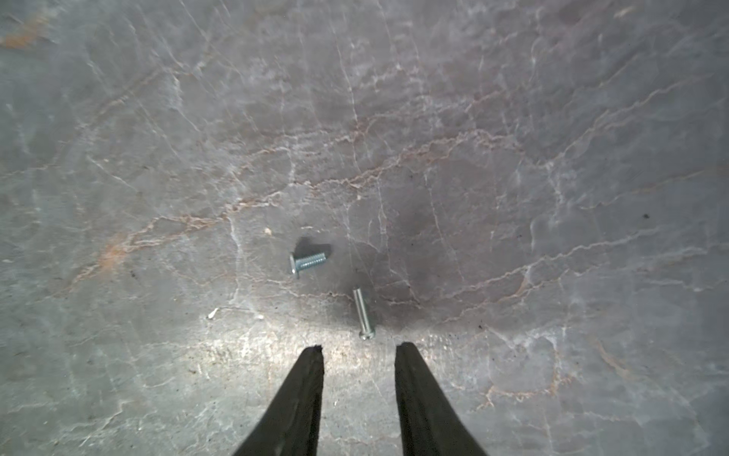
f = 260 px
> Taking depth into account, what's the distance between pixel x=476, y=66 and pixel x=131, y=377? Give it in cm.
21.6
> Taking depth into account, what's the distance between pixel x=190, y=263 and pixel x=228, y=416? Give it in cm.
7.5
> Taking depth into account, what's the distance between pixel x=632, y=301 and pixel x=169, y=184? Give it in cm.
22.1
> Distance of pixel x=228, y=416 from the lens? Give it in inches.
5.1
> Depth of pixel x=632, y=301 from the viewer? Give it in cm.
11.7
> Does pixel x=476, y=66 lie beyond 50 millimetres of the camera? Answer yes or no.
Yes.
